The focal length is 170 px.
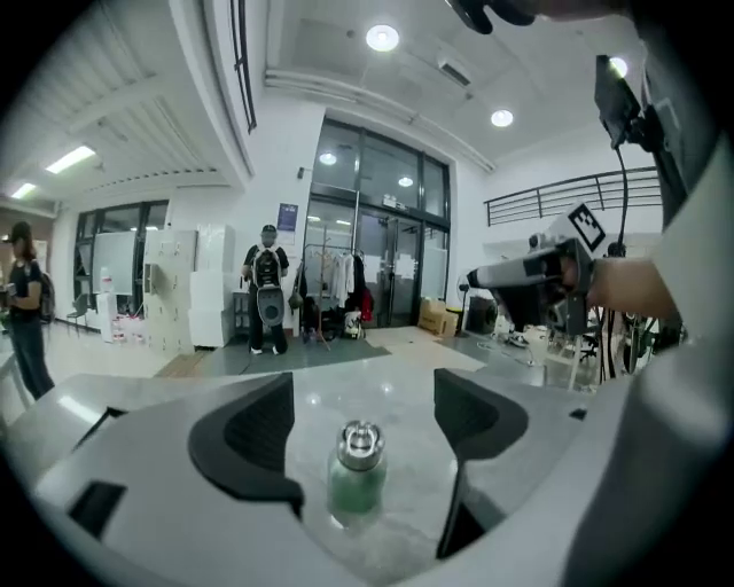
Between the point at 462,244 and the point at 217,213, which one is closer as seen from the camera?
the point at 217,213

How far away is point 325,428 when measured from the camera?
294mm

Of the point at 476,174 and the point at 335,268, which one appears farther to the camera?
the point at 476,174

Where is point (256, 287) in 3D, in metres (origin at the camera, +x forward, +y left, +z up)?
(1.880, 1.287, 0.048)

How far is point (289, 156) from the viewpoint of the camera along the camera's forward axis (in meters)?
2.408

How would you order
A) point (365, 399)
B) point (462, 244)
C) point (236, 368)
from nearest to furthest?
point (365, 399) → point (236, 368) → point (462, 244)

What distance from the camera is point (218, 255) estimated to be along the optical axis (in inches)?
76.13

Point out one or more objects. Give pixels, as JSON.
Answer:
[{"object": "cup", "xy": [358, 470]}]

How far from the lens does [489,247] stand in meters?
4.555

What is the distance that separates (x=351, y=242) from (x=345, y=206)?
28.13 inches

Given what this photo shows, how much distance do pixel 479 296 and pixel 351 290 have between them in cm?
325.3

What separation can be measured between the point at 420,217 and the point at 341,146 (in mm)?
2360

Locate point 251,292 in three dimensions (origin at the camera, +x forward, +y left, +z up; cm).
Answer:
(188.7, 135.9, -2.1)

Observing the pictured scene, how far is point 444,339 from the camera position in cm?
311.9

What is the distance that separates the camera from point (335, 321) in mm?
2934

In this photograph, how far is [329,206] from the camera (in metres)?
3.047

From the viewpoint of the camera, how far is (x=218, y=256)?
193.7cm

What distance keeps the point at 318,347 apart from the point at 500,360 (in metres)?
2.810
